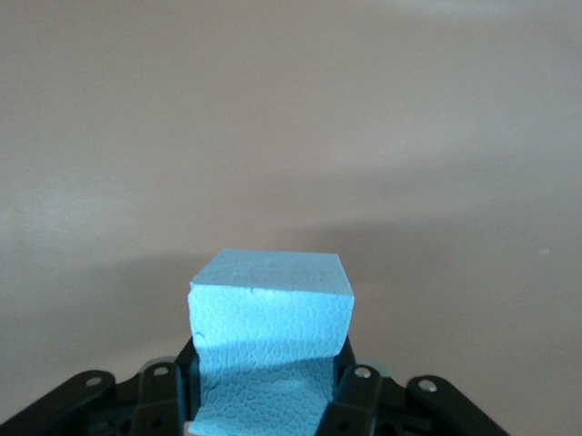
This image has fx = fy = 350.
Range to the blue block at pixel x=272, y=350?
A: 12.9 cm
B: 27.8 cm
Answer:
A
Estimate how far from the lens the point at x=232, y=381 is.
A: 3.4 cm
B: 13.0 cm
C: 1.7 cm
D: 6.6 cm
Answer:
B
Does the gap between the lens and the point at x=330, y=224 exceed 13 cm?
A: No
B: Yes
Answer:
B
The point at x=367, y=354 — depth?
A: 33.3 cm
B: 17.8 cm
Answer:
A
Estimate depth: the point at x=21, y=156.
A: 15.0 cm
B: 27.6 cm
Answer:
B
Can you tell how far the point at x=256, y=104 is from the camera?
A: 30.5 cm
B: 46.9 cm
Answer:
A
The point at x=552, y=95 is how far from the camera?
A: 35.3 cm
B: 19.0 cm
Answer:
A
